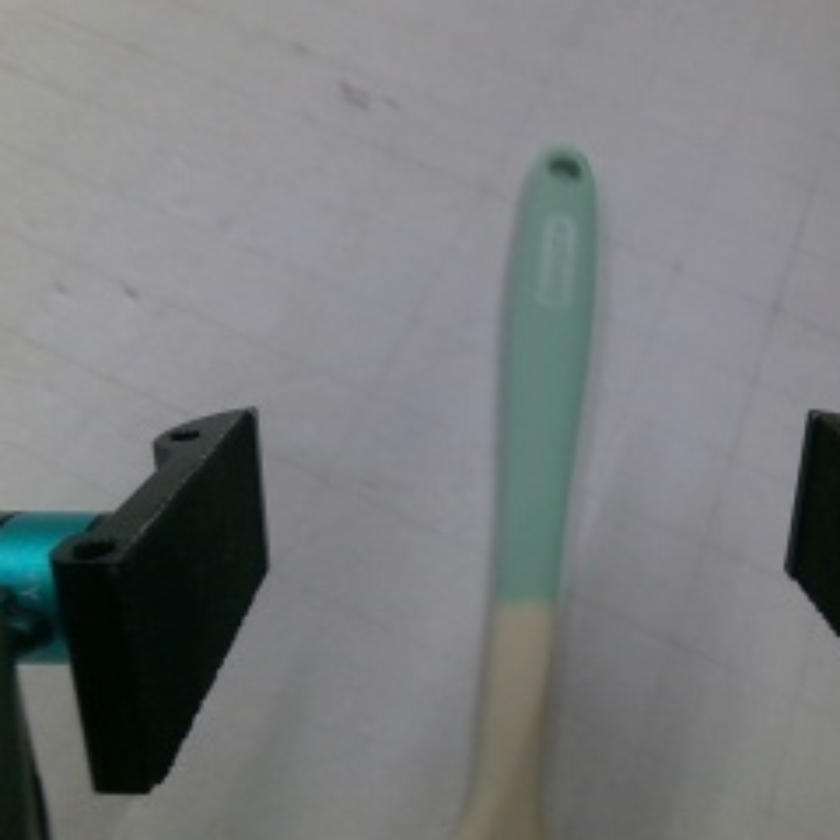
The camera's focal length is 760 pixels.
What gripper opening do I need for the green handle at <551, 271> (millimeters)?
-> 16 mm
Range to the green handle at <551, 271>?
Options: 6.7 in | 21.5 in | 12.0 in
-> 6.7 in
